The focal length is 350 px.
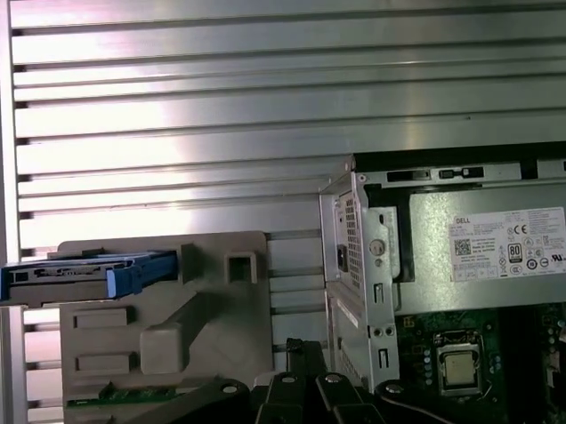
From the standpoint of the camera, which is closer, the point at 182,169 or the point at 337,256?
the point at 337,256

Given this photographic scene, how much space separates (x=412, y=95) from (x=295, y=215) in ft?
0.610

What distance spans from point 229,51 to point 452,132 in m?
0.261

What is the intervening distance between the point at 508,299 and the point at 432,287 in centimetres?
5.0

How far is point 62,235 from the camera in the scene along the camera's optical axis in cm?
37.1

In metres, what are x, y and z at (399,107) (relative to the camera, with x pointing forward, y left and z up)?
(0.387, -0.128, 0.115)

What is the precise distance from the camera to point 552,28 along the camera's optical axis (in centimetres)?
39.5

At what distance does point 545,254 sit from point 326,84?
263 millimetres

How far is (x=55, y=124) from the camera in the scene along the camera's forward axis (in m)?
0.376

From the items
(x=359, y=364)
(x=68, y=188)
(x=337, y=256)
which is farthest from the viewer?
(x=68, y=188)

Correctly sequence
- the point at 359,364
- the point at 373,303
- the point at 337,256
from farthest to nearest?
the point at 337,256, the point at 359,364, the point at 373,303

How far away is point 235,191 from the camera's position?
0.377m

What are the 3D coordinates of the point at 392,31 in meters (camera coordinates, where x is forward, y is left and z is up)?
(0.389, -0.121, 0.200)

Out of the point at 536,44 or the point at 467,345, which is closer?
the point at 467,345

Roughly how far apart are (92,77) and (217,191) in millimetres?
184

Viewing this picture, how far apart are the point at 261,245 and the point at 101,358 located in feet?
0.648

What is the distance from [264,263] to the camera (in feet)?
1.211

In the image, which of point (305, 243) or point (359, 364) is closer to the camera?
point (359, 364)

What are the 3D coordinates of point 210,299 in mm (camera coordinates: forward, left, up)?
(365, 75, -91)

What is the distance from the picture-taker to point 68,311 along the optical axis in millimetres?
359

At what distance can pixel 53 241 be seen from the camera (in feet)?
1.215

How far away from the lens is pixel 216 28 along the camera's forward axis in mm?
384

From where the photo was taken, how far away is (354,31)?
38.8 centimetres
